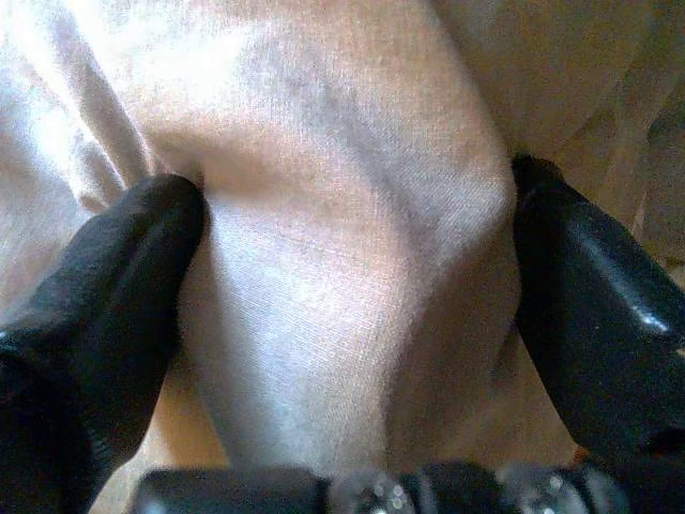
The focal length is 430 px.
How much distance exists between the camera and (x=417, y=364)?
0.064 metres

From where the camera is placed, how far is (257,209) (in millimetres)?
71

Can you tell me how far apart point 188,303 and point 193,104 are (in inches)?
1.32

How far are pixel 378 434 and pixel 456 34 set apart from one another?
0.060 m

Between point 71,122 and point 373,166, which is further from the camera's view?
point 71,122

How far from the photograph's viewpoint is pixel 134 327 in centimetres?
6.3

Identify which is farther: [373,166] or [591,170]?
[591,170]

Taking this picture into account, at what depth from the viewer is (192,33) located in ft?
0.218

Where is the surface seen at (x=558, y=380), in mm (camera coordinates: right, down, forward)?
(37, 22, 71)

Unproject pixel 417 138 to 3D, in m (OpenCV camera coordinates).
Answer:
(0.011, -0.016, 0.061)

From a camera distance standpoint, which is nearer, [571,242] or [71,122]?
[571,242]

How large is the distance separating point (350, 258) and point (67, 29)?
0.072 m

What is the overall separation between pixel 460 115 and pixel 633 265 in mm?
32

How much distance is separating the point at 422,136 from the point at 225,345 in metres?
0.046

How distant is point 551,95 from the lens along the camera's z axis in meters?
0.081

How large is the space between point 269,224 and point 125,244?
0.070ft

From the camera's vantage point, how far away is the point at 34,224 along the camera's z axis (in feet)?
0.303

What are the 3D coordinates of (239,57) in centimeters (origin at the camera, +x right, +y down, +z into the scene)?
(-1.5, -2.8, 6.3)

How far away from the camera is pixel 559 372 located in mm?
71

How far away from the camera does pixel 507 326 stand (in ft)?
0.263

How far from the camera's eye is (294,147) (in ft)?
0.204
